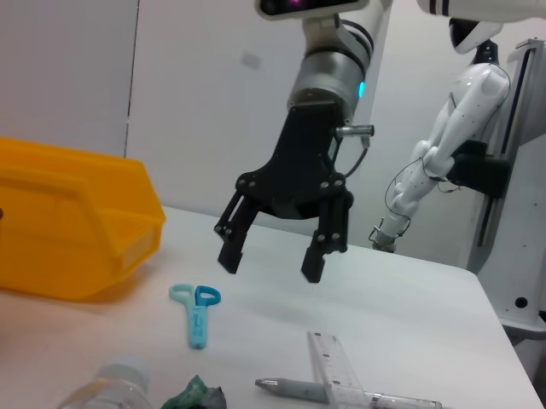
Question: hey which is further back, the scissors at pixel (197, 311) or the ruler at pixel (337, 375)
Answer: The farther one is the scissors.

